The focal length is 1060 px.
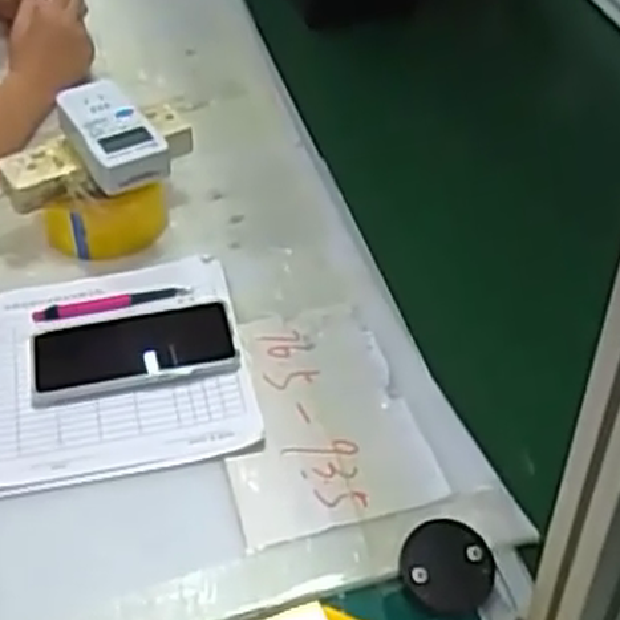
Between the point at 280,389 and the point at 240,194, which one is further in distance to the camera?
the point at 240,194

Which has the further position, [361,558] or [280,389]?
[280,389]

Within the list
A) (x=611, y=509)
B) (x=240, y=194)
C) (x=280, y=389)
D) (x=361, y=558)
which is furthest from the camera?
(x=240, y=194)

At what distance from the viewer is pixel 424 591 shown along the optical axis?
2.251 ft

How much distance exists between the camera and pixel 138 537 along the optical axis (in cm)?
72.7

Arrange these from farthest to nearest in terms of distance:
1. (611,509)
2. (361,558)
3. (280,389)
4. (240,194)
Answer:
1. (240,194)
2. (280,389)
3. (361,558)
4. (611,509)

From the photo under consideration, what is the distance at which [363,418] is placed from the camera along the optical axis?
0.787 metres

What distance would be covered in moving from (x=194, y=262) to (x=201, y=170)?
0.147 meters

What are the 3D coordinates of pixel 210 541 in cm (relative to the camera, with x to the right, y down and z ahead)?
(-6.8, 15.7, 72.4)

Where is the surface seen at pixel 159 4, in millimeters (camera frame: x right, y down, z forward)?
(-191, -389, 1319)

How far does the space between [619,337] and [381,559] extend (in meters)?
0.328

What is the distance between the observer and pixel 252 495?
75.1cm

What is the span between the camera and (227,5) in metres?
1.293

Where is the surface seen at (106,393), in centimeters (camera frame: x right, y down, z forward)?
(-15.8, 6.5, 81.3)

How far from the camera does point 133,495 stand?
2.470ft

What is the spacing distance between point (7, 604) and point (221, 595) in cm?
14.2

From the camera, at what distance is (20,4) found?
115.5cm

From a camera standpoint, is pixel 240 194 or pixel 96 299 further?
pixel 240 194

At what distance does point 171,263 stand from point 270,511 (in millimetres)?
262

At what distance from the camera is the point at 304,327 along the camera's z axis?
865 millimetres

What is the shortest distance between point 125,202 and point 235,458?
0.284m

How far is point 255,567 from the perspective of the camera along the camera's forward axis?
70.8 centimetres
